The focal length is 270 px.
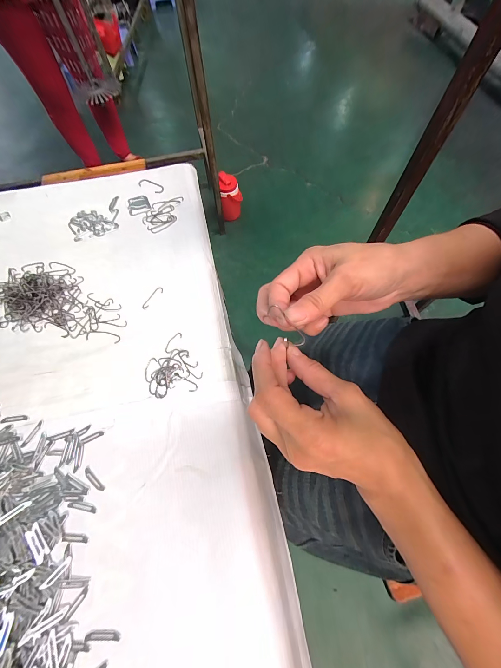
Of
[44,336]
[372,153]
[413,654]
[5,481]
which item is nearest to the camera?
[5,481]

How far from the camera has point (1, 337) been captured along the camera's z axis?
0.369 m

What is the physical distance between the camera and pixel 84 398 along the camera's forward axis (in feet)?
1.114

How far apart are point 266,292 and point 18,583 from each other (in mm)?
360

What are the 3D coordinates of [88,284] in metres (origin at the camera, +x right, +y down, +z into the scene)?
(-0.240, -0.074, 0.404)

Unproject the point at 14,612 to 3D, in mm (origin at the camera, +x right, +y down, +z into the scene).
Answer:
(-216, 255, 248)

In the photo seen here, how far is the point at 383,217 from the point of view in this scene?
649 mm

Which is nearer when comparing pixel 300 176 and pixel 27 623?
pixel 27 623

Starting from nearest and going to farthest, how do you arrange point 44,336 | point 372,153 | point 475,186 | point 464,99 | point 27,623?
point 27,623
point 44,336
point 464,99
point 475,186
point 372,153

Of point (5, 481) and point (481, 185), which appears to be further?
point (481, 185)

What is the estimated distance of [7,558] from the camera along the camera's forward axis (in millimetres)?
263

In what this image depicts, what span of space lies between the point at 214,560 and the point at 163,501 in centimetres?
7.7

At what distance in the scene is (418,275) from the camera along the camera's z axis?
22.0 cm

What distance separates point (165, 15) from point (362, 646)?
2.991m

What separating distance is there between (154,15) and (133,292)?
2093 millimetres

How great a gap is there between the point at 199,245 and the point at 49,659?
48.4 centimetres

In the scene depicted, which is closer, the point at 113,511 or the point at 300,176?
the point at 113,511

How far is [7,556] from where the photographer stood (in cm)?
26.5

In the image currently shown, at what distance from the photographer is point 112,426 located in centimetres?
32.6

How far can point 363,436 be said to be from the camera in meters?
0.171

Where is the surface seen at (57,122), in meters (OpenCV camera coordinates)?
(-0.755, -0.827, 1.061)

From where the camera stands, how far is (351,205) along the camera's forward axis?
5.458 ft

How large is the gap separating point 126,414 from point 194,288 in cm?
19.4
